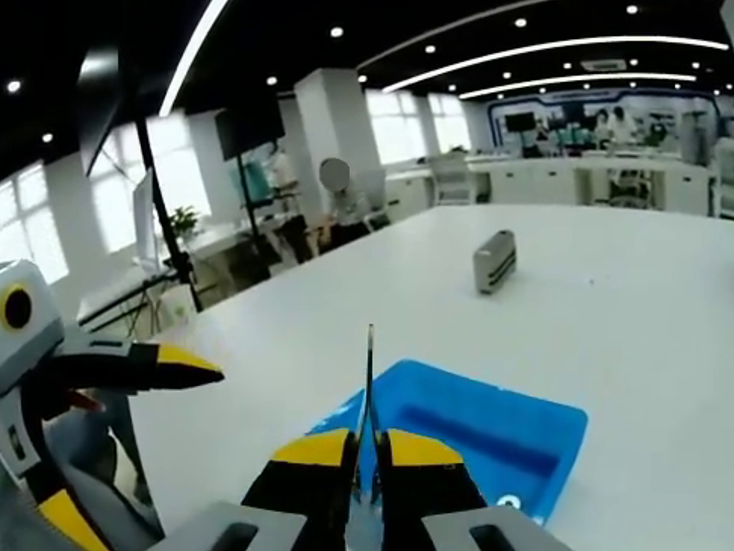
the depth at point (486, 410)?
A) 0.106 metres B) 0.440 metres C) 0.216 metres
C
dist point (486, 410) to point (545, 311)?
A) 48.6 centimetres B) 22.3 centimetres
B
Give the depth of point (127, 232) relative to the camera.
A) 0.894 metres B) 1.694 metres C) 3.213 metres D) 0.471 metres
C
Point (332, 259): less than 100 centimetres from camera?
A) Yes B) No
A
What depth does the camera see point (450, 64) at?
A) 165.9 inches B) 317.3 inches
A
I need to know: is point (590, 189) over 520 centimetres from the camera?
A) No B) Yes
A
